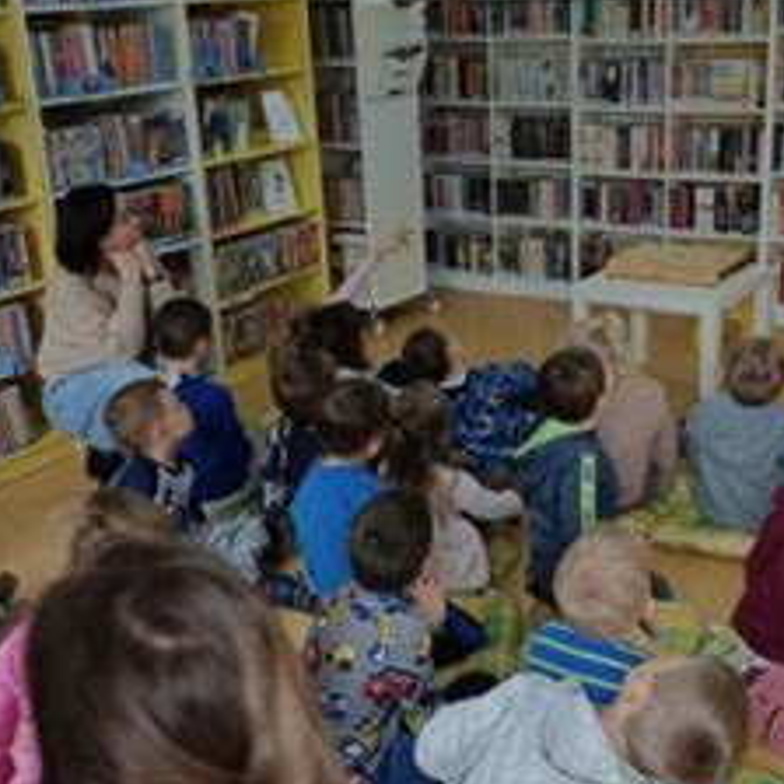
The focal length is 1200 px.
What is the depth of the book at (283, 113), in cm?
480.1
